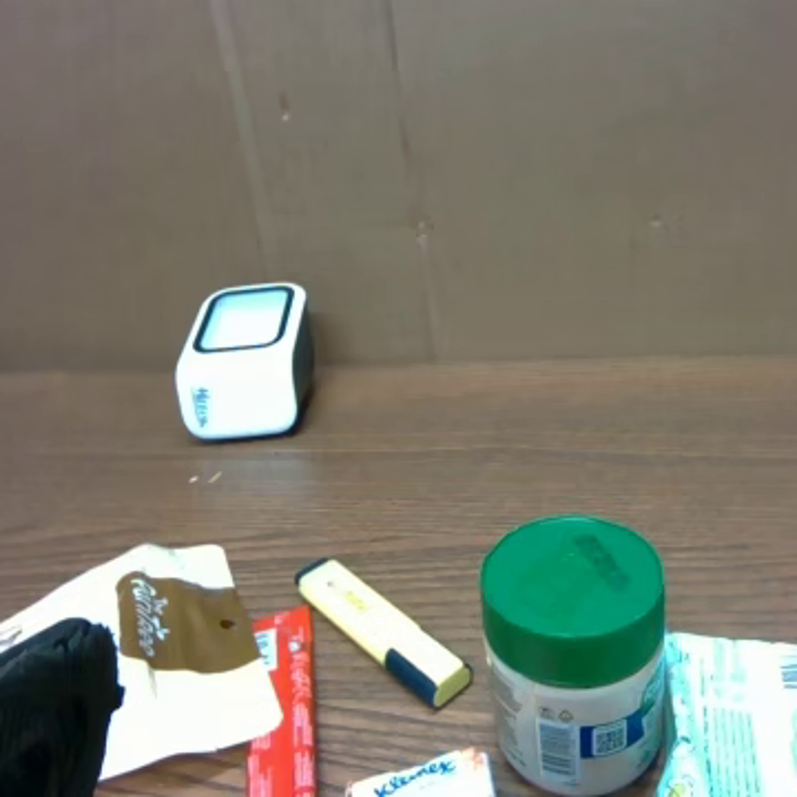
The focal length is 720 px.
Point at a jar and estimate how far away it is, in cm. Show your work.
Location: (570, 576)
Opposite edges: (488, 655), (660, 655)
Apparent size = 660 - 488 = 172 px
Real size ≈ 5.8 cm
Depth = focal length · real size / apparent size = 720 · 5.8 / 172 = 24.3 cm
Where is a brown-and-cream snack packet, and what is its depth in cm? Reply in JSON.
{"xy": [162, 596], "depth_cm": 35.3}
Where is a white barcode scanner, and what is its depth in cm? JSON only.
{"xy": [244, 361], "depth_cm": 53.3}
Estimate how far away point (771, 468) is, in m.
0.445
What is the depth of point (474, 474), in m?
0.476
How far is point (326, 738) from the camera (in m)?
0.302
